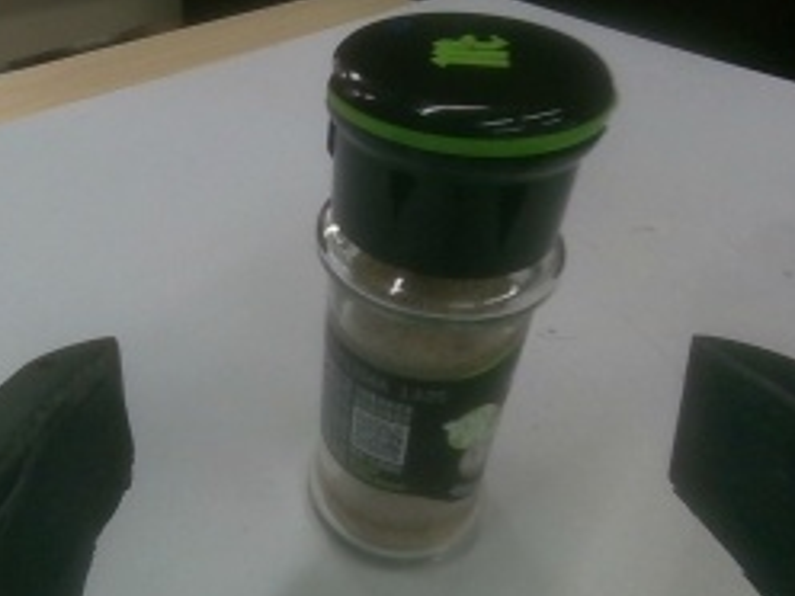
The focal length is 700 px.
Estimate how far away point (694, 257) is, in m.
0.26
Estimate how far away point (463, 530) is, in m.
0.16
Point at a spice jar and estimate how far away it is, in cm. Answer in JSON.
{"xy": [472, 97], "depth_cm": 9.7}
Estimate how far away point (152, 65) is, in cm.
42.1
